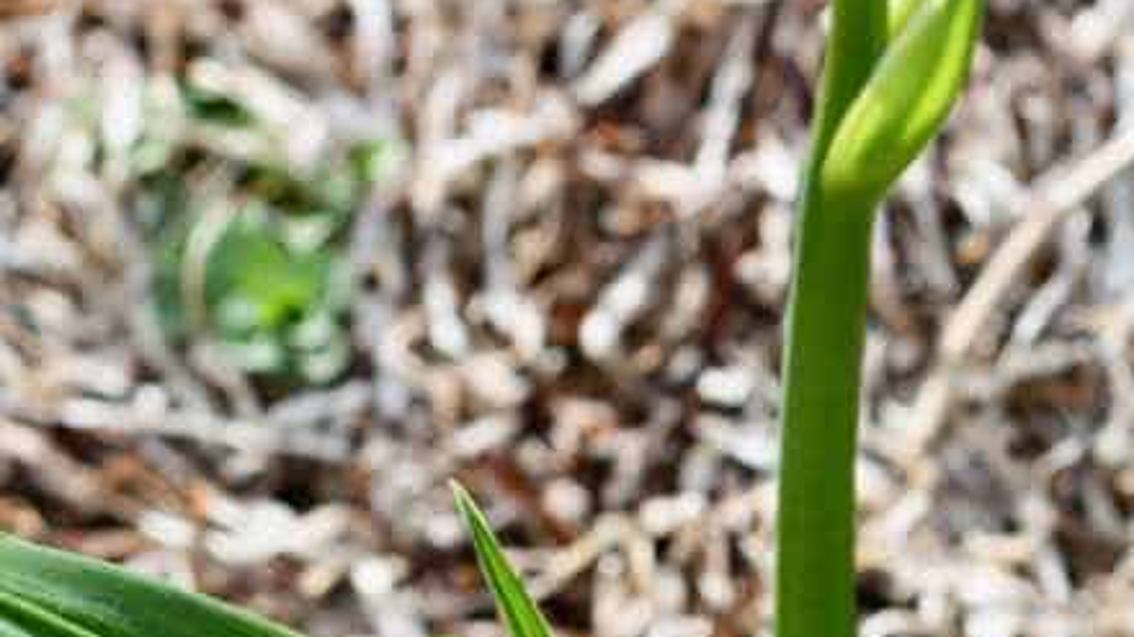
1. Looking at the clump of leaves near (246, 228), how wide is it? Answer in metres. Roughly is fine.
0.11 m
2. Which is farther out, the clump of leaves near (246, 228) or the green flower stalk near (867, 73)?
the clump of leaves
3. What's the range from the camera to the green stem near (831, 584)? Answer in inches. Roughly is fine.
44 in
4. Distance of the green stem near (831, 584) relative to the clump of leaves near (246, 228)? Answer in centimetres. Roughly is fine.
89 cm
